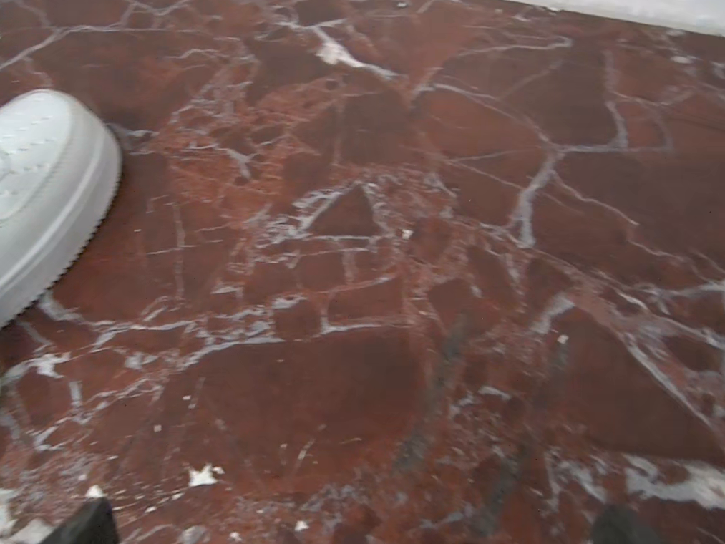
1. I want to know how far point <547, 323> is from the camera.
0.272 m
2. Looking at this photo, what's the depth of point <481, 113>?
0.344 m
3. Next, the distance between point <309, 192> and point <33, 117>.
0.164 m
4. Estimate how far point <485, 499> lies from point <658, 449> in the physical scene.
0.088 m
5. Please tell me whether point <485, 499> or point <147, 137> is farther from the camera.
point <147, 137>
